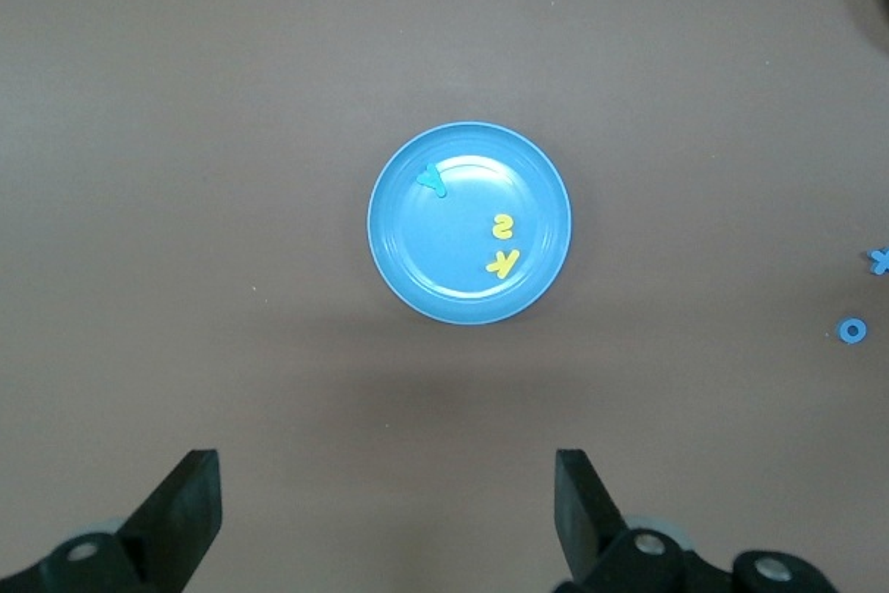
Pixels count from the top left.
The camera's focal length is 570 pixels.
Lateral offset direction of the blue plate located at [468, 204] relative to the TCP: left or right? right
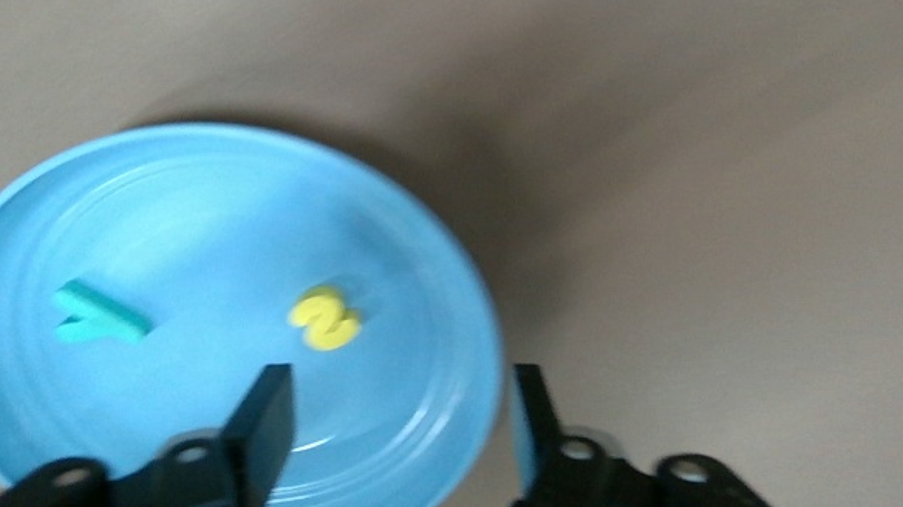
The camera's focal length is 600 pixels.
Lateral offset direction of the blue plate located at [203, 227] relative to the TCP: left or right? left
